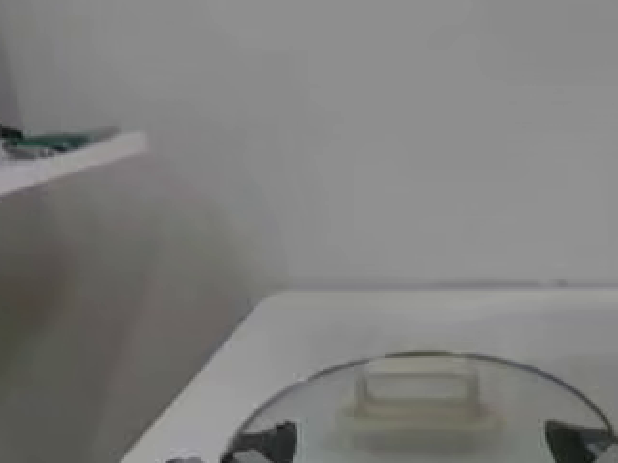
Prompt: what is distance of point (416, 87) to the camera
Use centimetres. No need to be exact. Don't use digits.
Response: sixty-nine centimetres

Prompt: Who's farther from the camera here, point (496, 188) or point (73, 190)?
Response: point (73, 190)

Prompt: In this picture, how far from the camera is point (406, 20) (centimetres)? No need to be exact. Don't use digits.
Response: sixty-eight centimetres

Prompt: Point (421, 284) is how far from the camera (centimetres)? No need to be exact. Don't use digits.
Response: seventy-six centimetres

